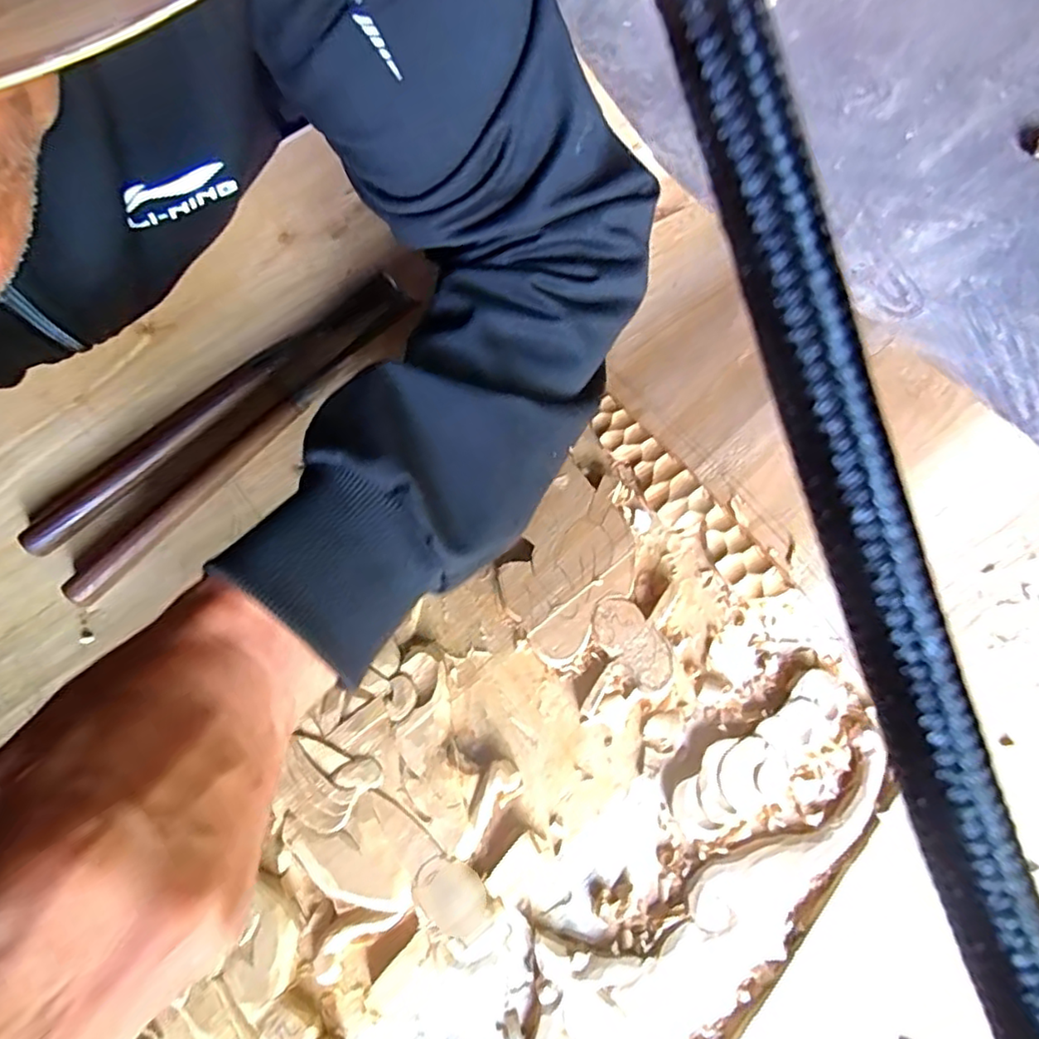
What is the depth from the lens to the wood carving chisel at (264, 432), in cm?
36.7
